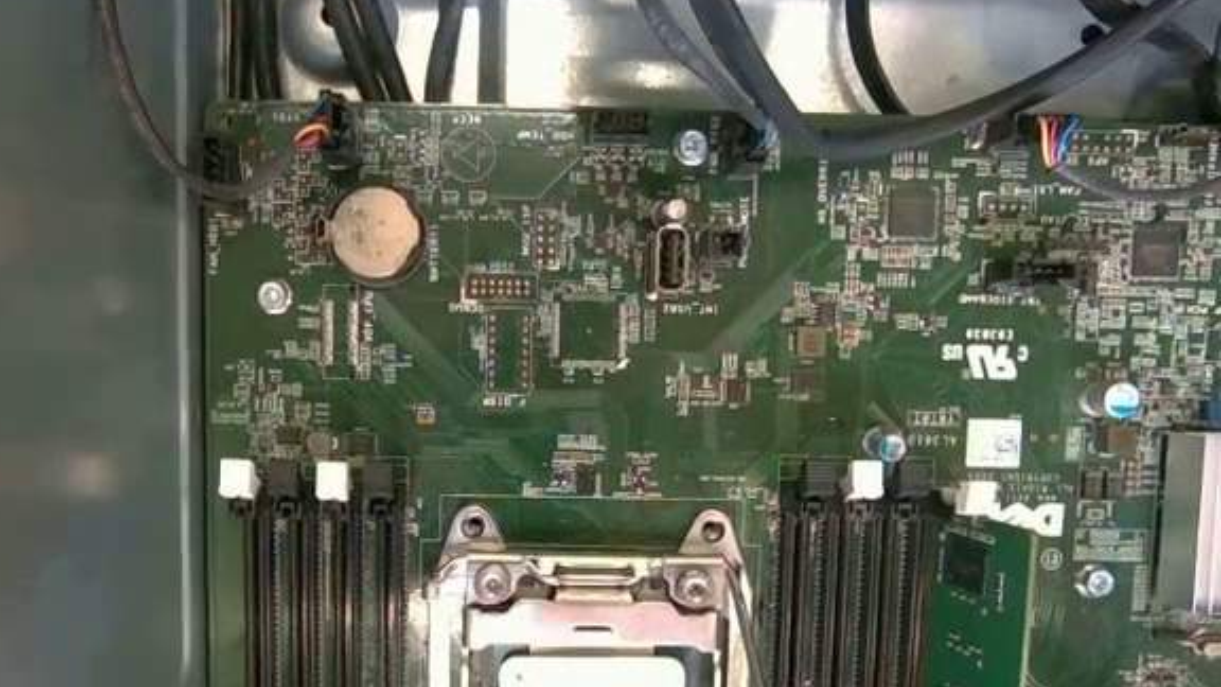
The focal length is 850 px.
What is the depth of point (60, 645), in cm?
14.0
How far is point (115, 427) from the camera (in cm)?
15.8
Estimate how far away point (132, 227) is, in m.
0.163
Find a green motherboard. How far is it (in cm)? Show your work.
Location: (600, 327)
Edges: (218, 487), (1159, 520)
Size in pixels = √((1159 − 218)² + (520 − 487)²) = 942 px
True size ≈ 21.7 cm
Distance = focal length × true size ÷ size in pixels = 850 × 21.7 ÷ 942 = 19.6 cm
